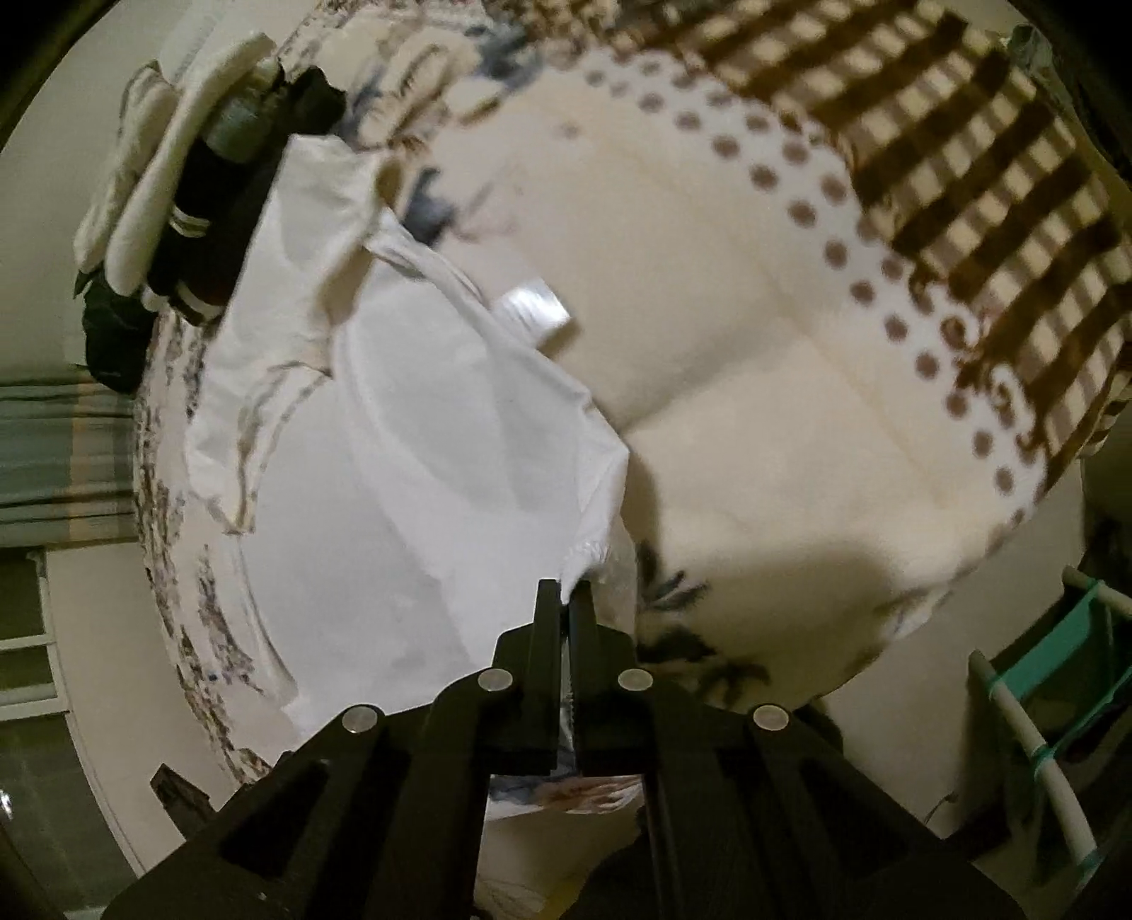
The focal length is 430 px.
[INFO] the shiny label seen at 531,308 - width (meters): 0.024
[INFO] depth to the cream dotted blanket seen at 743,354 (meters): 0.160
[INFO] the shiny label seen at 531,308 camera distance (meters): 0.187
[INFO] distance the cream dotted blanket seen at 743,354 to the shiny label seen at 531,308 (meters): 0.096
